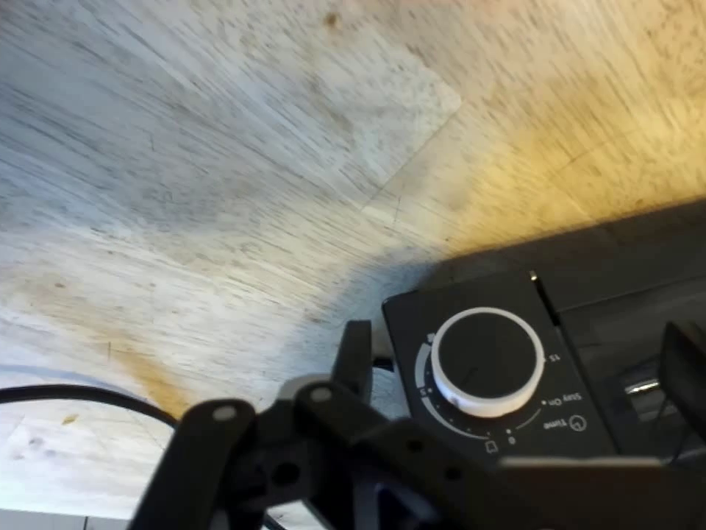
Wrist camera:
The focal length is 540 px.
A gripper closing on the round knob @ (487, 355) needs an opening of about 46 mm.
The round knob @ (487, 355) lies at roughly 224 mm from the camera.
